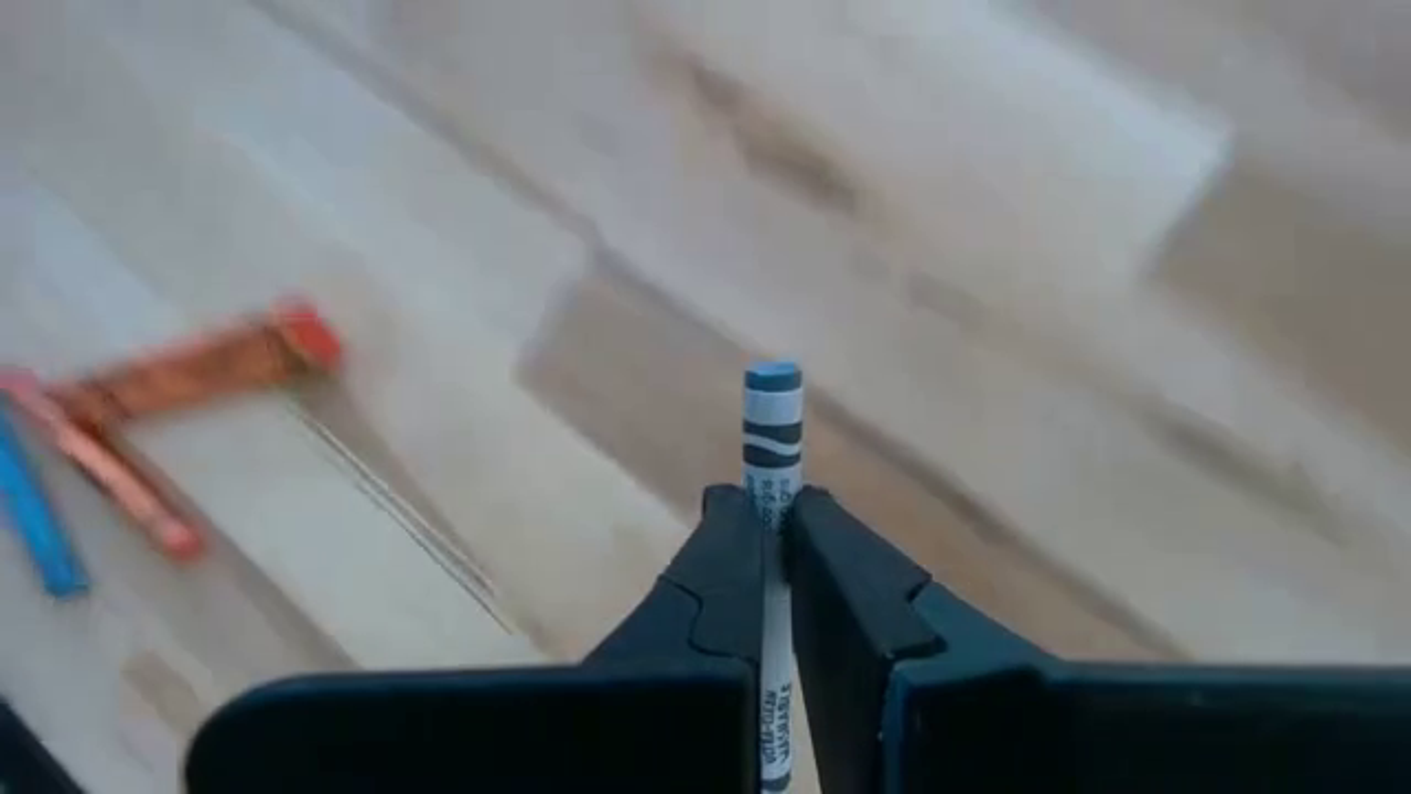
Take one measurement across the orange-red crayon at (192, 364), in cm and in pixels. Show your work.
Physical size ≈ 1.7 cm
Endpoints: (186, 342), (204, 401)
Apparent size = √((204 - 186)² + (401 - 342)²) = 62 px
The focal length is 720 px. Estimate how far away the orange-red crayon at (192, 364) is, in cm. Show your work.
Distance = focal length × physical size / apparent size = 720 × 1.7 / 62 = 19.7 cm
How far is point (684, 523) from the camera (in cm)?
16.8
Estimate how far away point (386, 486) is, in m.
0.19
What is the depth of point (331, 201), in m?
0.19
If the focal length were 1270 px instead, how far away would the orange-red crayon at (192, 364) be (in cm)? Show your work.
Distance = focal length × physical size / apparent size = 1270 × 1.7 / 62 = 34.8 cm
